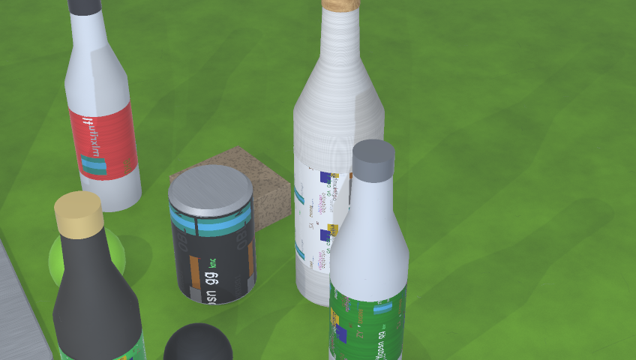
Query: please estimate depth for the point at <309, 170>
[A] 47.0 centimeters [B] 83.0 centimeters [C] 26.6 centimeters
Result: [B] 83.0 centimeters
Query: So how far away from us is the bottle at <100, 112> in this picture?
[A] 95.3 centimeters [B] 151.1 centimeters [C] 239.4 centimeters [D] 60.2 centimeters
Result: [A] 95.3 centimeters
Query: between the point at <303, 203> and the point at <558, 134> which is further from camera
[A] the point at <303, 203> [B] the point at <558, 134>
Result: [B] the point at <558, 134>
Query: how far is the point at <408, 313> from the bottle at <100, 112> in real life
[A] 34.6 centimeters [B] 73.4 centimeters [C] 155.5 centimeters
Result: [A] 34.6 centimeters
